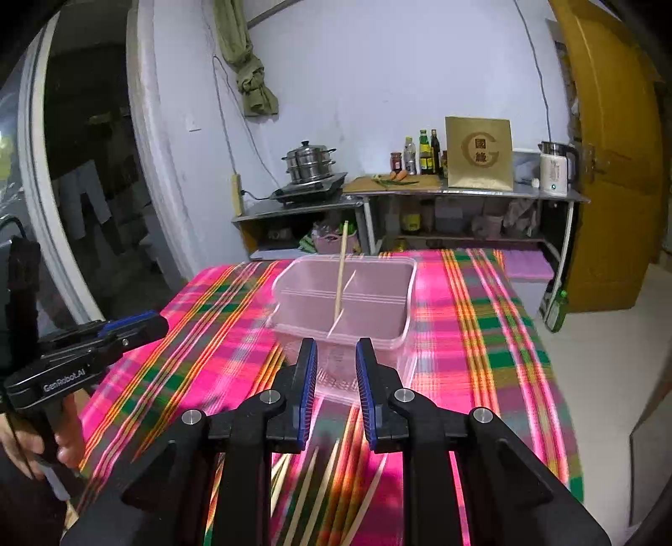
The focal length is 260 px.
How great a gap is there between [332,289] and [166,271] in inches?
79.12

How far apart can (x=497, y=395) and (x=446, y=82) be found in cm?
151.3

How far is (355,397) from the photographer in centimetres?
27.8

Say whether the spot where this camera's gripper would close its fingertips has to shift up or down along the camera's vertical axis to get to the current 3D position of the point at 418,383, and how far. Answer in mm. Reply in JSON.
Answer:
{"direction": "down", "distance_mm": 86}

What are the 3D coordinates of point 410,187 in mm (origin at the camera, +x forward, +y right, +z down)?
(1007, 324, -396)

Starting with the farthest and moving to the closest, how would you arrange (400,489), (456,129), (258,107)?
(258,107) → (456,129) → (400,489)

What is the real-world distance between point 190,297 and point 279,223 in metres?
0.951

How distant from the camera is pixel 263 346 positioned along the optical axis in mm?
395

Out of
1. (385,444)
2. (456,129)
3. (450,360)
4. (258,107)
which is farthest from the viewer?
(258,107)

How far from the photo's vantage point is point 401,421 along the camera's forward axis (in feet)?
0.228

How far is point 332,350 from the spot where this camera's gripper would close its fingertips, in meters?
0.117

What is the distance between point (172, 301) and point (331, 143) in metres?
1.293

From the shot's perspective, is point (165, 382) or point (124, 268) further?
point (124, 268)

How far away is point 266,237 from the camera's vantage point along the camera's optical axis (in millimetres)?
1493

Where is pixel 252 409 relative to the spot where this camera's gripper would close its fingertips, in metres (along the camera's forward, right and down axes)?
(-0.058, -0.027, 0.003)

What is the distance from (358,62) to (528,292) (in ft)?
5.143

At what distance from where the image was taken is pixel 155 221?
1.521 metres

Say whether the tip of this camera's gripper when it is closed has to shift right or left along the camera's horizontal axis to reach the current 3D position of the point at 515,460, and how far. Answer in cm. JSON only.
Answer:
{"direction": "right", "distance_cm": 4.8}

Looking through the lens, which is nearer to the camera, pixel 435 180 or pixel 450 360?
pixel 450 360

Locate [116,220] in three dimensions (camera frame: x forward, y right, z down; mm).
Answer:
(2218, -2614, -741)

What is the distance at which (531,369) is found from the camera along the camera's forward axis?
0.243 m

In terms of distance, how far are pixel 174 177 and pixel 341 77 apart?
1.082 metres

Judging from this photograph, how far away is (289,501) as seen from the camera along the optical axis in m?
0.183

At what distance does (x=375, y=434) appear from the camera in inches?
2.61

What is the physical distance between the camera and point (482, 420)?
0.062 meters

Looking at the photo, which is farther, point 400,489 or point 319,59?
point 319,59

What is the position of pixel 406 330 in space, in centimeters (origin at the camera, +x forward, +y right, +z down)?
(21.9, 6.4, 4.3)
